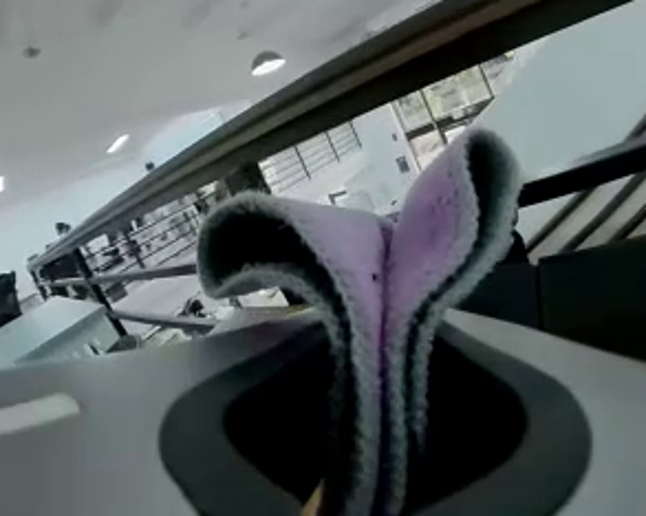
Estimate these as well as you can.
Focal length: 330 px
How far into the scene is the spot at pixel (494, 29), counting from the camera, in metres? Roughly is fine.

0.28 metres

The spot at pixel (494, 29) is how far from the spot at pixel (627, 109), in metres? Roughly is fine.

1.57 metres

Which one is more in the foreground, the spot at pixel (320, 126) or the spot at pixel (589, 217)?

The spot at pixel (320, 126)

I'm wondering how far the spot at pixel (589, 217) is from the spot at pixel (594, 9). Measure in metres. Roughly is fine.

1.52 metres

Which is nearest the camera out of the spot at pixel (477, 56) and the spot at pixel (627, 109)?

The spot at pixel (477, 56)

